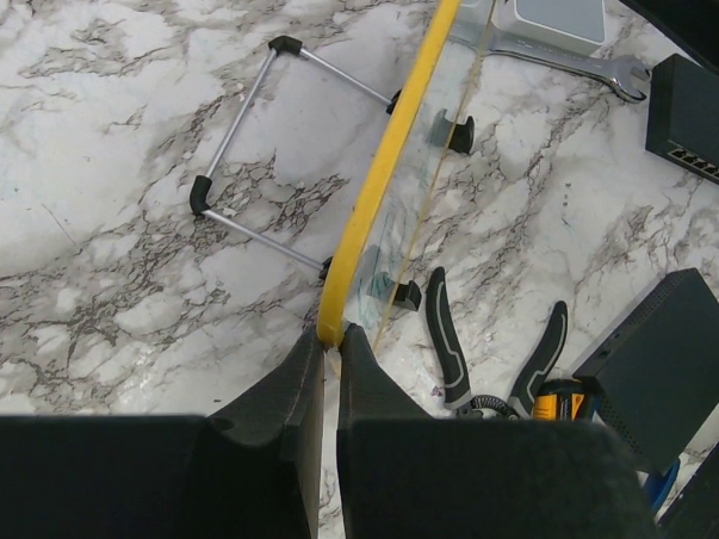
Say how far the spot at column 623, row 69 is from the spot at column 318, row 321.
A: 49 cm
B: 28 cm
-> A
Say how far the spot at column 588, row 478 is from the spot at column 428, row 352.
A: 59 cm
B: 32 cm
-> B
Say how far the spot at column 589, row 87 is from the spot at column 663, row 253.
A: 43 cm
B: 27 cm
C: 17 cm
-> C
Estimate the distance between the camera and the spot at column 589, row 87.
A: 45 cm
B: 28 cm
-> A
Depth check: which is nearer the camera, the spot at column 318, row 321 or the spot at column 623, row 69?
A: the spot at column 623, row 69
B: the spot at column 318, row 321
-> B
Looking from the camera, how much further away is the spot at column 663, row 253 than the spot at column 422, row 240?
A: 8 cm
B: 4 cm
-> A
